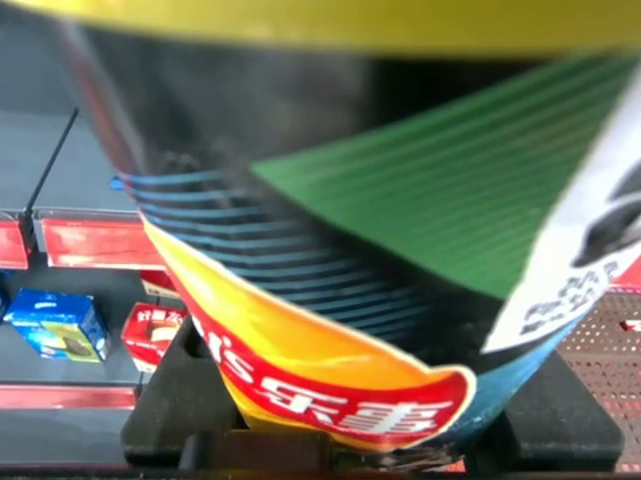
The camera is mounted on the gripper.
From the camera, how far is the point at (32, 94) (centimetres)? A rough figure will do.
39 centimetres
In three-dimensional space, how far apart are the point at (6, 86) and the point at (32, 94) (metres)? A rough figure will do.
0.03 metres
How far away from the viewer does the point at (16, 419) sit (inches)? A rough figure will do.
32 inches
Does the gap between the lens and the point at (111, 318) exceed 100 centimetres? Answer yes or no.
no
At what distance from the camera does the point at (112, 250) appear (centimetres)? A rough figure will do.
33 centimetres
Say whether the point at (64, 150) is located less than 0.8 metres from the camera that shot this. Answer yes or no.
yes
